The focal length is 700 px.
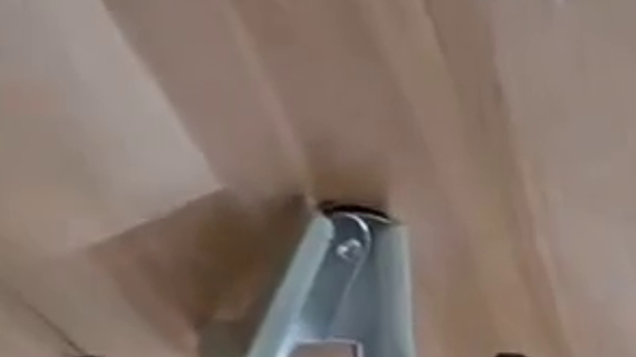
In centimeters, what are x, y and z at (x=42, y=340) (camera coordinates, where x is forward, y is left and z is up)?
(14.2, 5.9, -3.5)

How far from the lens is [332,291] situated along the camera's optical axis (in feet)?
0.422

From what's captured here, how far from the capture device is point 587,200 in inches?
5.43

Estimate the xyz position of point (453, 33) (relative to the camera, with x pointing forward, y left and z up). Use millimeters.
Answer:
(115, -20, 22)

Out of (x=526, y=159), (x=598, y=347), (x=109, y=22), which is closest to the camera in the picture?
(x=109, y=22)

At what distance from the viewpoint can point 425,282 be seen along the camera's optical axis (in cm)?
14.5

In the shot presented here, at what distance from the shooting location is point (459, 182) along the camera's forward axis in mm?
132

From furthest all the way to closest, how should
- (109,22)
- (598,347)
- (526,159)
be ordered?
(598,347), (526,159), (109,22)

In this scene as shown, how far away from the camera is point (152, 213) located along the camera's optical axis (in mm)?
127

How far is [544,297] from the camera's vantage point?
152 mm

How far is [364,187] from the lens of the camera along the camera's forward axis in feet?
0.426

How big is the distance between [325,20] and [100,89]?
0.037m

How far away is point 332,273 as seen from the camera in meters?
0.127

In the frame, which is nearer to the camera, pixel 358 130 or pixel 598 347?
pixel 358 130

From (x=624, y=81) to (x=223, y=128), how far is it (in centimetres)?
6.6

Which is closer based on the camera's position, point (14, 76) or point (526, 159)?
point (14, 76)

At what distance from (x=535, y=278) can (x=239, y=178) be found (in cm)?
6.6

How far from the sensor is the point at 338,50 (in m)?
0.114

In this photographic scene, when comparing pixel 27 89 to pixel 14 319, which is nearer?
pixel 27 89

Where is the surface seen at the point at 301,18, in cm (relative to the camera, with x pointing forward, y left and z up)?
(11.1, 0.3, 2.4)

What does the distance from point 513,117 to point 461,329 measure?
2.04 inches

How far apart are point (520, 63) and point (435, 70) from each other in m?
0.014

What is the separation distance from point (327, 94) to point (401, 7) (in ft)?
0.057
